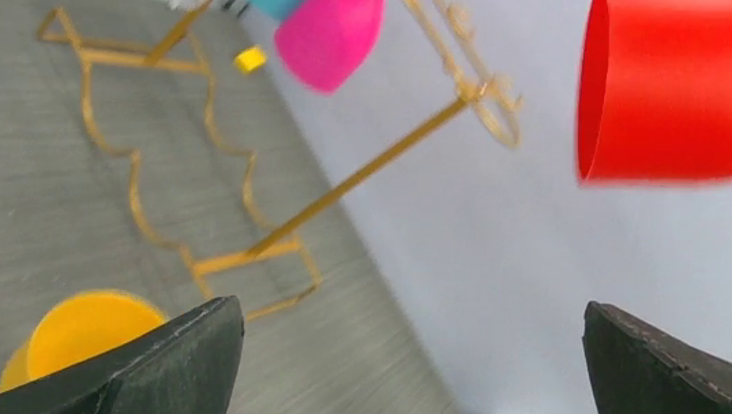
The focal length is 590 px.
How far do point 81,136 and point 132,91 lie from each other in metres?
0.10

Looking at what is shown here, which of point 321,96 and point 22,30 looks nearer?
point 22,30

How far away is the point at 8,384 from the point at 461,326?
0.61 m

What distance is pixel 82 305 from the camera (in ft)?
1.10

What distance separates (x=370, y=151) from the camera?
0.86 m

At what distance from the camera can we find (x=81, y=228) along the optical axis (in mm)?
541

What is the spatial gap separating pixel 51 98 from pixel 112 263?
0.18 metres

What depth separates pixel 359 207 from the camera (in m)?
0.85

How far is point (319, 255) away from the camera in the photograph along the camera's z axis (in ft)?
2.47

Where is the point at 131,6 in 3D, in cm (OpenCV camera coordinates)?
(-27.8, -24.0, 74.6)

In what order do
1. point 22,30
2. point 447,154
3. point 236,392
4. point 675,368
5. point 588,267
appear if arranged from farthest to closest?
point 447,154 → point 588,267 → point 22,30 → point 236,392 → point 675,368

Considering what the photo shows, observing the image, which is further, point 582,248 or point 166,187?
point 582,248

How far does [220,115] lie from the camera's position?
2.480 ft

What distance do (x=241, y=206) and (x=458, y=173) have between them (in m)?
0.29

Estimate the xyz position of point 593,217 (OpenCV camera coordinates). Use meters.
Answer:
(0.280, 0.012, 0.701)

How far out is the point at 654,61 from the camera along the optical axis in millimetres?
204

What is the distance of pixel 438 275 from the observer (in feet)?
2.72

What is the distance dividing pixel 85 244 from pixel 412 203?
433 mm

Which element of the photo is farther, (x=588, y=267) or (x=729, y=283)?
(x=588, y=267)

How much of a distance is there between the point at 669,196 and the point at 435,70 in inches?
13.23

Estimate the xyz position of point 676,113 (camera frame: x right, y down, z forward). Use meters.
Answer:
(0.113, -0.034, 0.205)

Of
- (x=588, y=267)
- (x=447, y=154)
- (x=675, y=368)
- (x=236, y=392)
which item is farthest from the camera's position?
(x=447, y=154)

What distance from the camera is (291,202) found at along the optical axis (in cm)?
76.5
